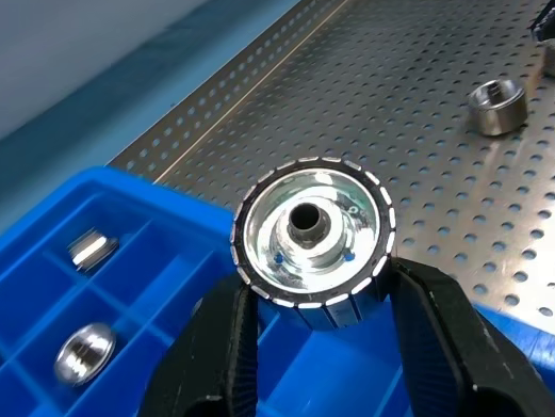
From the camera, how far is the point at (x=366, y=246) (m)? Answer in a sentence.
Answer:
From the lens, the point at (x=366, y=246) is about 0.095 meters away.
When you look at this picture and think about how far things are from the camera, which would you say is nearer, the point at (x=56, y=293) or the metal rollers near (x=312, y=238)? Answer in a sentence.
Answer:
Out of the point at (x=56, y=293) and the metal rollers near (x=312, y=238), closest to the camera is the metal rollers near (x=312, y=238).
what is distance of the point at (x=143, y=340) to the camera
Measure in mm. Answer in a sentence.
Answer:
Along the camera's viewing axis, the point at (x=143, y=340) is 205 millimeters out.
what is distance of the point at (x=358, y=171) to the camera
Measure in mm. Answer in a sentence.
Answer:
The point at (x=358, y=171) lies at roughly 103 millimeters from the camera.
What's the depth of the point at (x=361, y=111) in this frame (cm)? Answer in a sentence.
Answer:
The z-distance from the camera to the point at (x=361, y=111) is 37.0 centimeters.
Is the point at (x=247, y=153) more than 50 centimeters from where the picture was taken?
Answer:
no
